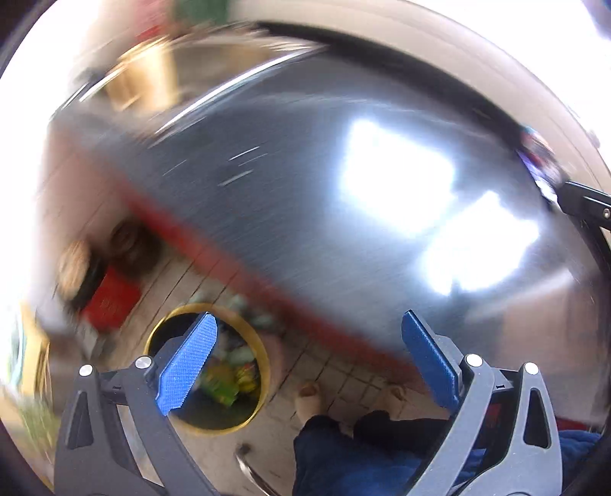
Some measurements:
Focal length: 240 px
Prompt: Does this frame include the red box? Answer yes or no.
Response: Yes.

Prompt: Do you see a dark grey table anywhere? Answer yes or no.
Response: Yes.

Prompt: Give the pixel coordinates of a round yellow-rimmed trash bin.
Response: (x=263, y=366)

Prompt: How far apart, point to point, are the point at (x=320, y=369) and the point at (x=442, y=216)?
Response: Around 78.5 centimeters, point to point.

Prompt: Estimate the distance between the camera and the point at (x=129, y=338).
Response: It's 75.4 centimeters away.

